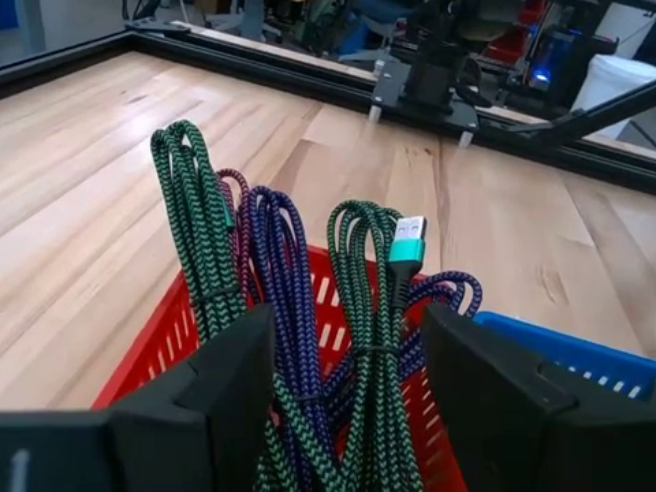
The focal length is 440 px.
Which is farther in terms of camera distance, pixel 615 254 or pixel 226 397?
pixel 615 254

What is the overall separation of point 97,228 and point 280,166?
0.534 ft

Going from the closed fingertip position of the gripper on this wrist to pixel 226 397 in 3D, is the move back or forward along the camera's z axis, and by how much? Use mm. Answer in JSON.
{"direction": "back", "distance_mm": 46}

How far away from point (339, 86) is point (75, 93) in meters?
0.282

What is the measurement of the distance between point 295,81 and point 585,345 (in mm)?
437

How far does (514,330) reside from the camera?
189mm

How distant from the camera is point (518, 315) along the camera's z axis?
0.290 metres

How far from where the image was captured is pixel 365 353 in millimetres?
157

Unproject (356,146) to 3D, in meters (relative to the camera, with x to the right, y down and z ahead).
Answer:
(0.028, -0.099, 0.443)

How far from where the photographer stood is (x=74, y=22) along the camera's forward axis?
9.464ft

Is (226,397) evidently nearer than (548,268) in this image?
Yes

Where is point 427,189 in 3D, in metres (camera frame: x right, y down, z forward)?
(0.089, -0.051, 0.405)

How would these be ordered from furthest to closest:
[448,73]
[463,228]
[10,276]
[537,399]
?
[448,73]
[463,228]
[10,276]
[537,399]

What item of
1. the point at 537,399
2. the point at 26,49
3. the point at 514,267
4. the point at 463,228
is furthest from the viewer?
the point at 26,49

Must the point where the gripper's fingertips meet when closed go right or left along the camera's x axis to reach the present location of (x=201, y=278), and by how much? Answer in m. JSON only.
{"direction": "left", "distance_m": 0.047}

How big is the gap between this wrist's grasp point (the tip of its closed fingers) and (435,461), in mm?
74

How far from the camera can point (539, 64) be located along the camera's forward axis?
335.4 centimetres

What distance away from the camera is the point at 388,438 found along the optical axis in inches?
5.42

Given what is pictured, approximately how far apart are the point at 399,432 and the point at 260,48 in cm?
60.8

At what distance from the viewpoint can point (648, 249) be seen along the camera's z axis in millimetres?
406

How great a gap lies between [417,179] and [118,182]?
0.256m

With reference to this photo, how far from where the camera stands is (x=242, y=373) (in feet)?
0.236

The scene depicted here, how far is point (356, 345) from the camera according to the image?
0.162m

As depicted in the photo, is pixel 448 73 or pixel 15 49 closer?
pixel 448 73

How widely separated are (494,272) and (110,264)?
10.01 inches

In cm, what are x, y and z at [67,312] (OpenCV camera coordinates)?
(-12.9, 3.3, 21.2)

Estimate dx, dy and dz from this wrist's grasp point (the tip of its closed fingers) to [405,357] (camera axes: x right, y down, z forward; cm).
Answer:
(2.3, 2.2, 5.9)
